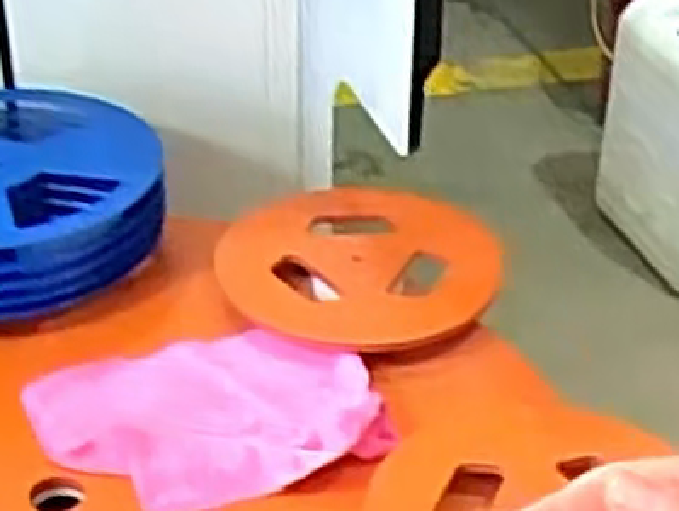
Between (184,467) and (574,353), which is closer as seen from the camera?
(184,467)

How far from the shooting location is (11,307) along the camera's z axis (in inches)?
48.05

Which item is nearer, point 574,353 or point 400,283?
point 400,283

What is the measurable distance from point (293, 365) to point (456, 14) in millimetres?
1734

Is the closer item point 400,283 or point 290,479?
point 290,479

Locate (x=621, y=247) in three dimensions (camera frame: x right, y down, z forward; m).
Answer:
(0.484, -0.013, 2.312)

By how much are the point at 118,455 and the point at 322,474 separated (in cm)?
16.9

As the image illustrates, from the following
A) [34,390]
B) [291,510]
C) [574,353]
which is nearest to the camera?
[291,510]

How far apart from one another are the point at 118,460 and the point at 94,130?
0.400 meters

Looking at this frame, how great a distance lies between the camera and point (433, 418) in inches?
44.19

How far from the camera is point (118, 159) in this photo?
131.2cm

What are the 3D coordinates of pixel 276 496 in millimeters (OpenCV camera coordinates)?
(-49, 187, 1050)

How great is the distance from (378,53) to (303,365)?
0.318m

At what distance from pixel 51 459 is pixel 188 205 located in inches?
23.27

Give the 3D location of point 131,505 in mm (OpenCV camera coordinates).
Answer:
(-162, 194, 1054)

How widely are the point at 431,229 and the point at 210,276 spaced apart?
223 millimetres

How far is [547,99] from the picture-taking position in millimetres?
2461

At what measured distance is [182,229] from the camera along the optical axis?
4.343ft

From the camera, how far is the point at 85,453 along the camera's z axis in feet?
3.596

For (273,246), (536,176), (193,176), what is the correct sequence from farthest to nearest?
(536,176), (193,176), (273,246)

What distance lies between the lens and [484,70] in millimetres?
2599

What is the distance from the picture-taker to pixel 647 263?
213.0cm

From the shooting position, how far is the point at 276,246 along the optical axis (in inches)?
51.18
